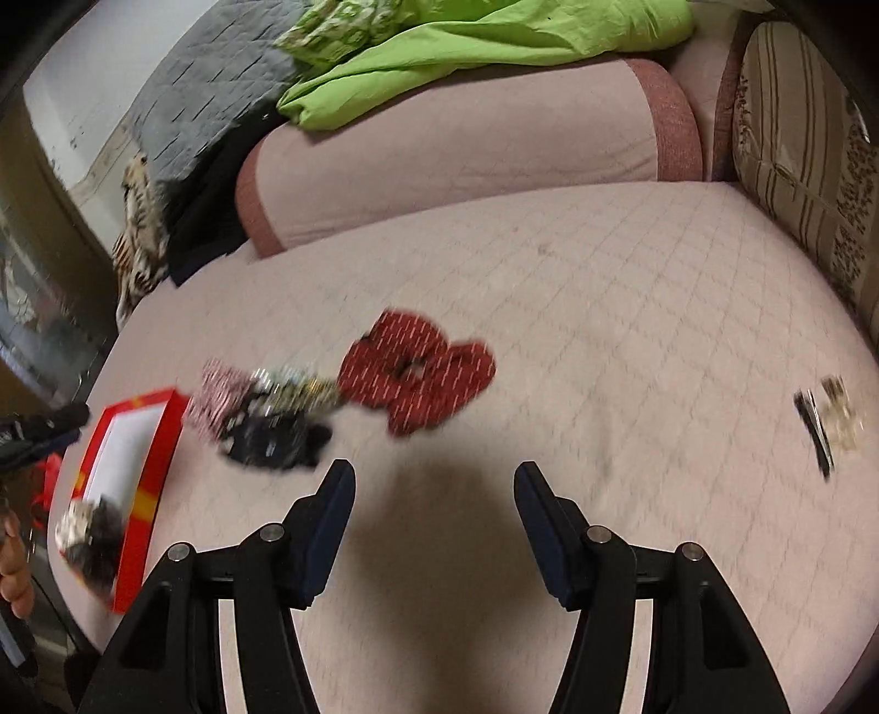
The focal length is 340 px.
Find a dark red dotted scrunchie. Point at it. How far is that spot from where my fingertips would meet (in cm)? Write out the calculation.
Where the fingertips would meet: pixel (436, 471), depth ≈ 12.9 cm
Dark red dotted scrunchie: pixel (404, 368), depth ≈ 22.1 cm
Ahead = object depth − fingertip depth = 22.1 − 12.9 = 9.2 cm
Right of the fingertips ≈ -2.0 cm
Down from the fingertips ≈ -4.3 cm
Distance = √(ahead² + right² + down²) = √(9.2² + (-2.0)² + (-4.3)²) = 10.4 cm
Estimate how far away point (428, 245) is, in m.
0.352
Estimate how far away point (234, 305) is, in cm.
42.9
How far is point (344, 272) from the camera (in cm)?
37.1
